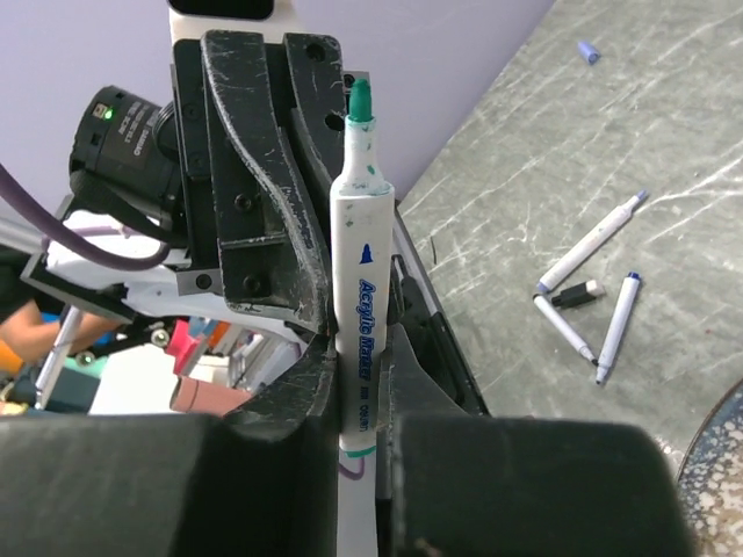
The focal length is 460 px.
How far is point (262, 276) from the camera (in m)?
0.161
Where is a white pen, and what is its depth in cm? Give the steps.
Position in the image: (620, 215)
Edges: (539, 290), (646, 191)
Apparent size = sqrt((646 - 539)**2 + (290 - 191)**2) = 146 px
Physical size ~ 11.4 cm
Depth = focal length * physical size / apparent size = 460 * 11.4 / 146 = 35.9 cm
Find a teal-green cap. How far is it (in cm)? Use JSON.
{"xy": [360, 103], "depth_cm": 8.8}
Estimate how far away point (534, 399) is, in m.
0.367
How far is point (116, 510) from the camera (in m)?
0.030
